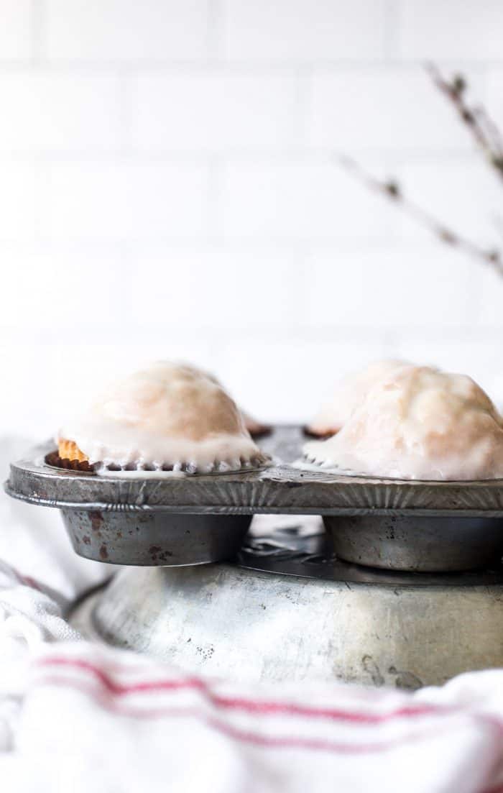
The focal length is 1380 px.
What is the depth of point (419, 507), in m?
0.489
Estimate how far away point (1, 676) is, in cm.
47.4
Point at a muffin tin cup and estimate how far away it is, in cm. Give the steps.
Location: (154, 536)
Edges: (69, 534), (243, 538)
Size in pixels = sqrt((243 - 69)^2 + (538 - 534)^2) = 174 px
Real size ≈ 6.7 cm
Distance = focal length * real size / size in pixels = 1380 * 6.7 / 174 = 53.1 cm
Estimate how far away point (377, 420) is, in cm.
54.3
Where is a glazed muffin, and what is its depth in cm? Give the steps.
Location: (162, 425)
Edges: (61, 428), (243, 425)
Size in pixels = sqrt((243 - 61)^2 + (428 - 425)^2) = 182 px
Real size ≈ 7.2 cm
Distance = focal length * real size / size in pixels = 1380 * 7.2 / 182 = 54.6 cm
